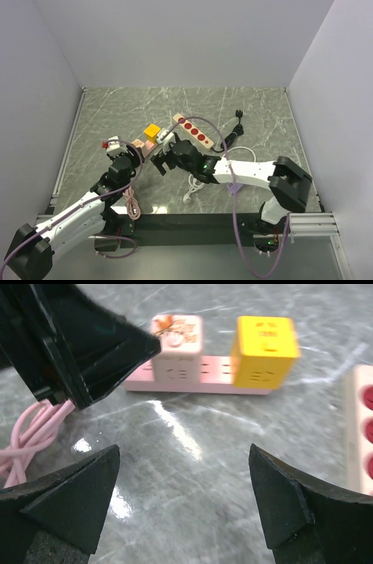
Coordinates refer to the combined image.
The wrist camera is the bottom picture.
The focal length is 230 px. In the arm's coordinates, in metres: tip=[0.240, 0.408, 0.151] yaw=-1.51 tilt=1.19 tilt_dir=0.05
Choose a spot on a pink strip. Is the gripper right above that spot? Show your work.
Pink strip: at (213, 371)
Where the gripper would land: (186, 473)
Gap right in the image ≈ 0.034 m
Gap up in the image ≈ 0.125 m
Image right, in the arm's axes = (cos(yaw), sin(yaw)) = (cos(-1.51), sin(-1.51)) = (0.061, -0.998)
Image up, in the arm's axes = (-sin(yaw), cos(yaw)) = (0.998, 0.061)
Move = gap right × image right + gap up × image up = 0.034 × (0.061, -0.998) + 0.125 × (0.998, 0.061) = (0.127, -0.026) m
Goal = tip + move = (0.240, 0.408) + (0.127, -0.026) = (0.367, 0.382) m
Length of the move = √(0.127² + (-0.026)²) = 0.130 m
Lined up (within 0.02 m)? 0.130 ≥ 0.02, so no
